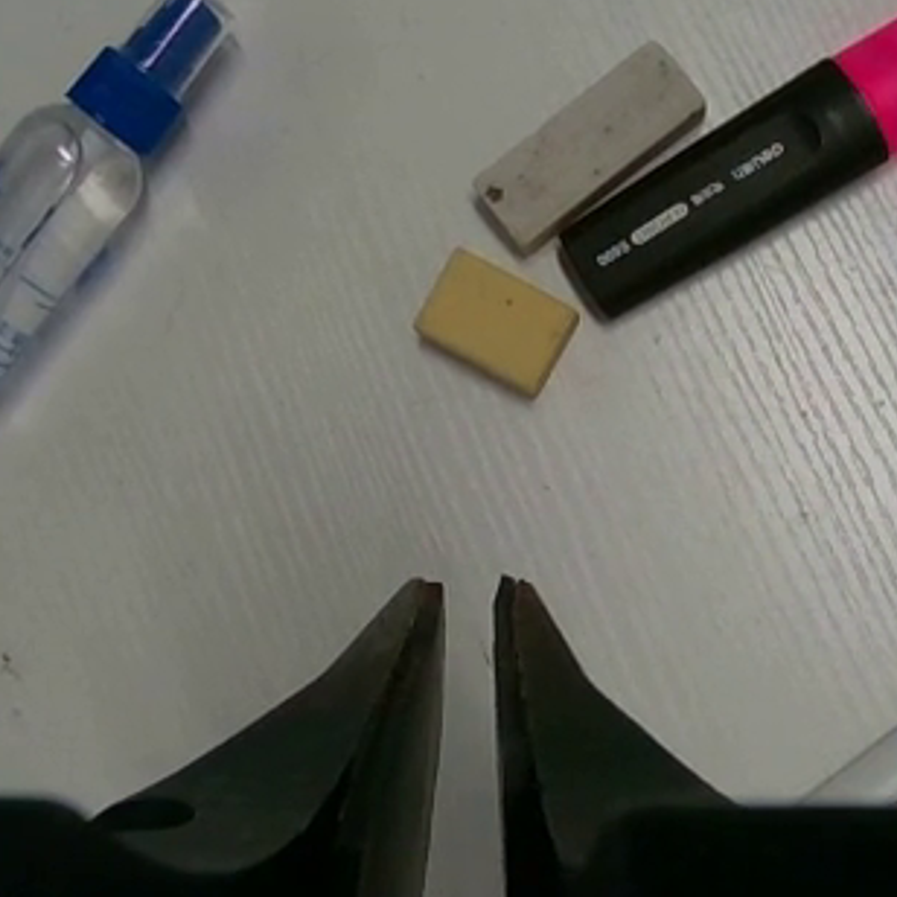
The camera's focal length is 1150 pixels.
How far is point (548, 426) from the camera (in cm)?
27.1
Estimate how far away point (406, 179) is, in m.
0.279
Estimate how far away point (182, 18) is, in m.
0.267
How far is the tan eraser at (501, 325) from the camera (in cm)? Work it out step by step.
True size ≈ 3.3 cm
Edges: (436, 289), (558, 357)
Apparent size = √((558 − 436)² + (357 − 289)²) = 140 px
Distance = focal length × true size ÷ apparent size = 1150 × 3.3 ÷ 140 = 27.1 cm
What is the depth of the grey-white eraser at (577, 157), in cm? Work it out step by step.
True size ≈ 5.5 cm
Edges: (496, 222), (683, 74)
Apparent size = √((683 − 496)² + (222 − 74)²) = 238 px
Distance = focal length × true size ÷ apparent size = 1150 × 5.5 ÷ 238 = 26.6 cm
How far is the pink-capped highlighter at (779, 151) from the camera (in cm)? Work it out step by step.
True size ≈ 2.4 cm
Edges: (754, 109), (810, 201)
Apparent size = √((810 − 754)² + (201 − 109)²) = 108 px
Distance = focal length × true size ÷ apparent size = 1150 × 2.4 ÷ 108 = 25.6 cm
